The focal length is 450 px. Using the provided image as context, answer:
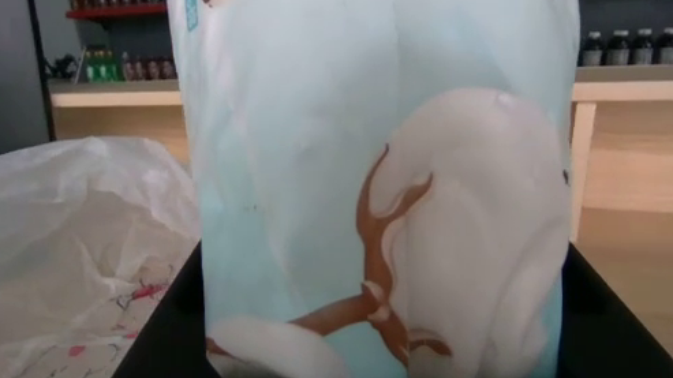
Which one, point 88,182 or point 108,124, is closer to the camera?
point 88,182

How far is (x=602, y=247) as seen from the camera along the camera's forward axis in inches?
19.03

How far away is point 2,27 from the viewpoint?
2.116 ft

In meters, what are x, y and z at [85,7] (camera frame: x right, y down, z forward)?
(-1.149, -0.831, 2.068)

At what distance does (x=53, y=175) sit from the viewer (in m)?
0.415

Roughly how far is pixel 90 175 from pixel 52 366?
173mm

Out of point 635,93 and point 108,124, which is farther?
point 108,124

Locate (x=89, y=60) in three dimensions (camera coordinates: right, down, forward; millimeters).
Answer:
(-1184, -615, 2163)

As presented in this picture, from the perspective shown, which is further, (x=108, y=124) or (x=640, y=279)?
(x=108, y=124)

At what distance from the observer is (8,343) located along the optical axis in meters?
0.396

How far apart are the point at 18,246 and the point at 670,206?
706 millimetres

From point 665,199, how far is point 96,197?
0.637 metres

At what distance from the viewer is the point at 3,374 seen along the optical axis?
365 mm

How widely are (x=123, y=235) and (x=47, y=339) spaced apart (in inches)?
4.86

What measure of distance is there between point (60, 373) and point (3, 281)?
11.7 centimetres

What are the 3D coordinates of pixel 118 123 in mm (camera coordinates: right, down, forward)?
(-367, -110, 757)

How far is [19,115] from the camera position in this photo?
2.142ft

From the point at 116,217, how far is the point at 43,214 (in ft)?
0.218

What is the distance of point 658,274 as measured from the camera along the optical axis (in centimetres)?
43.9

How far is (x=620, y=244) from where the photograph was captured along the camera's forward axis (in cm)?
48.6

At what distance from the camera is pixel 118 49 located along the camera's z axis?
2.191 metres
